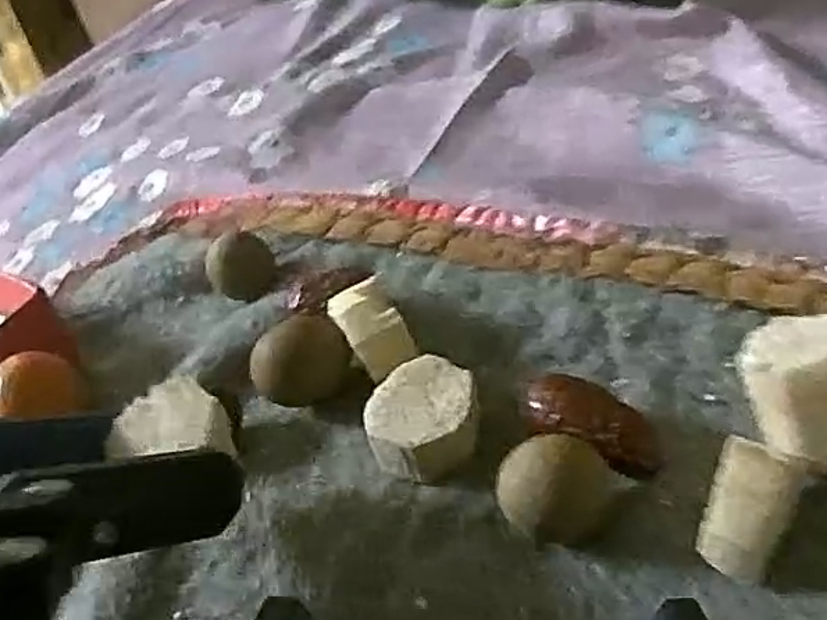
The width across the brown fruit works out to 0.024 meters.
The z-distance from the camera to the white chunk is 0.152 meters.
